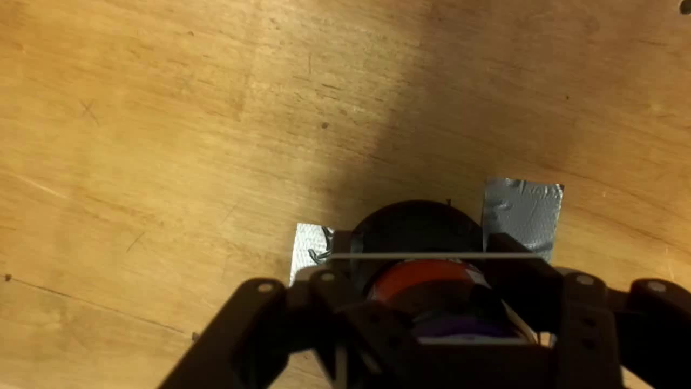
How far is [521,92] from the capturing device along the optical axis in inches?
9.58

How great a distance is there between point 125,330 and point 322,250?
15.1 cm

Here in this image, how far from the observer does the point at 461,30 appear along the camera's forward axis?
0.239 metres

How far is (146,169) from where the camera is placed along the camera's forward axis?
259 millimetres

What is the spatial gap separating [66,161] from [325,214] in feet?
0.570

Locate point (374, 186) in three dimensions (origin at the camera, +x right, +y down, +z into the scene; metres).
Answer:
(0.018, -0.007, 0.255)

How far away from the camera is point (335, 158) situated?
0.253m

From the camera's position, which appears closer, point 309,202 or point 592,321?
point 592,321

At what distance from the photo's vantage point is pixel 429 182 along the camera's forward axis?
25.4 cm

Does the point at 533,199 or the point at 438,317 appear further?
the point at 533,199

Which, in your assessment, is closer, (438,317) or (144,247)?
(438,317)

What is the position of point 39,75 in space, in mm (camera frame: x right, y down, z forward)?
(-196, -77, 252)

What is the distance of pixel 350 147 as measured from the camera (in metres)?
0.252

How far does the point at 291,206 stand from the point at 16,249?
0.192 meters

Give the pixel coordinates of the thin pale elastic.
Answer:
(432,255)

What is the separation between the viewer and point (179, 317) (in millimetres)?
274

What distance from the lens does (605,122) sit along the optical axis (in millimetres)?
244

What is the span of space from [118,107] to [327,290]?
0.703 feet
